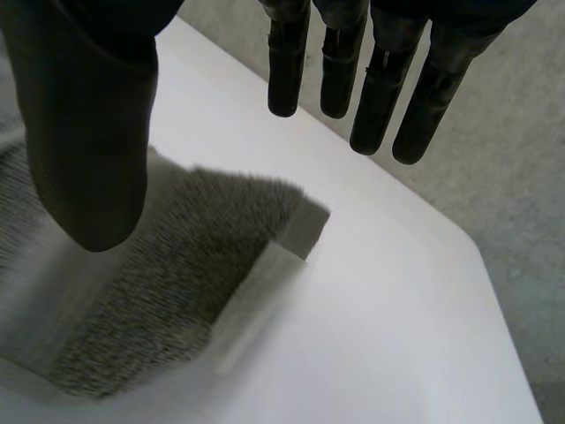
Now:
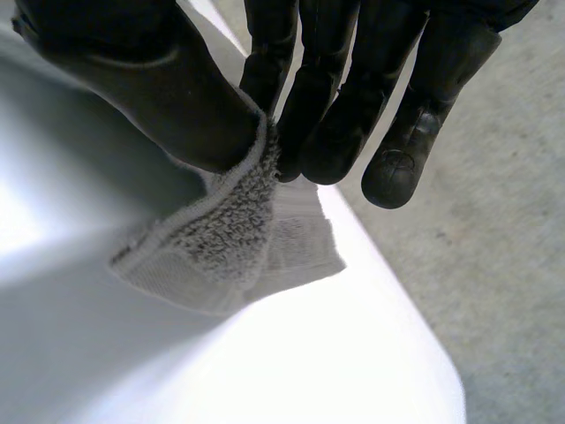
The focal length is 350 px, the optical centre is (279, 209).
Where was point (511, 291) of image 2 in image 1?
[494, 140]
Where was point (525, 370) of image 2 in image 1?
[526, 208]
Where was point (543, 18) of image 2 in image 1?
out of view
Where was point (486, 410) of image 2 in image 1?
[502, 257]
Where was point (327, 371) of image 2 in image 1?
[345, 259]
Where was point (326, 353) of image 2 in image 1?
[338, 246]
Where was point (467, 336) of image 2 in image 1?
[466, 198]
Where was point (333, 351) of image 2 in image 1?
[344, 242]
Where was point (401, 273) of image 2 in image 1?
[388, 163]
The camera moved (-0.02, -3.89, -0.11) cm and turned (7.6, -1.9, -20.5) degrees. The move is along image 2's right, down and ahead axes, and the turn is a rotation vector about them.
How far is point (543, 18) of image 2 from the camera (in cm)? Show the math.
Same point in image 1: out of view, so can't triangulate
Estimated depth ≈ 47.7 cm
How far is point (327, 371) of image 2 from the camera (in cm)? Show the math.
Same point in image 1: (345, 259)
Lens distortion: small
With the camera's turn undone = (345, 259) rotated by (-7.6, 1.9, 20.5) degrees = (328, 330)
Parallax in y = 330 − 371 = -41 px
Pixels from centre = 330 − 209 = 121 px
Depth = (focal length × move down − pixels from centre × move ahead) / parallax = (350 × (-3.89) − 121 × (-0.11)) / (-41) = (-1361.5 − (-13.31)) / (-41) = -1348.19 / (-41) = 32.9 cm
